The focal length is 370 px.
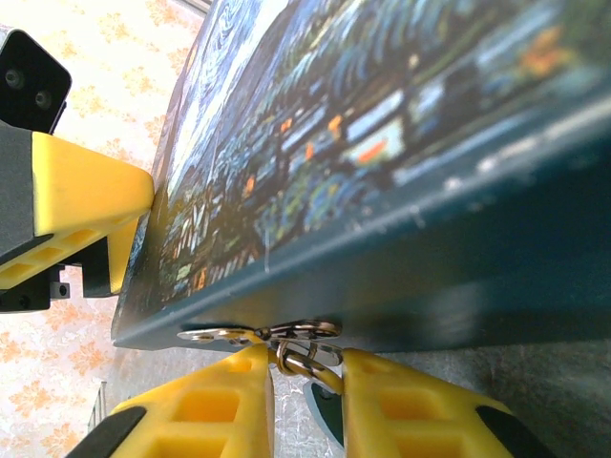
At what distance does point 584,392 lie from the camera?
0.245ft

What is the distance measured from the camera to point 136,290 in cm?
12.1

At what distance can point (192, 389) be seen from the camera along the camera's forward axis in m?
0.071

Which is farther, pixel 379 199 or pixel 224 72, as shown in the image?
pixel 224 72

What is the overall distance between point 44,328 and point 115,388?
193 mm

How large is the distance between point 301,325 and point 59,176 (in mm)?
96

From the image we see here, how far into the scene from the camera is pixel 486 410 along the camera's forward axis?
63 mm

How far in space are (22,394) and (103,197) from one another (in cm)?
67.8

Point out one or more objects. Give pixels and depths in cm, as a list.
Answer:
- tiny teal-blue padlock (326, 420): 12.4 cm

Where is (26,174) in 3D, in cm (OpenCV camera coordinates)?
(-9.0, -1.6, 11.7)

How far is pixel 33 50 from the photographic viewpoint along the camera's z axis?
0.178 meters

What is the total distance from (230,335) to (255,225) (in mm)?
39

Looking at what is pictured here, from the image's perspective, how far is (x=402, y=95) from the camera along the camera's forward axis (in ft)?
0.130

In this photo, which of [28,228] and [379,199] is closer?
[379,199]

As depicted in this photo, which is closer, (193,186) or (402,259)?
(402,259)

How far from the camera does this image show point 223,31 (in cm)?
11.3

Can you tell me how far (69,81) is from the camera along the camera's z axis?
202mm

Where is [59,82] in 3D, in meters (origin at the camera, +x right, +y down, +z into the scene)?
(-0.133, -0.076, 0.196)
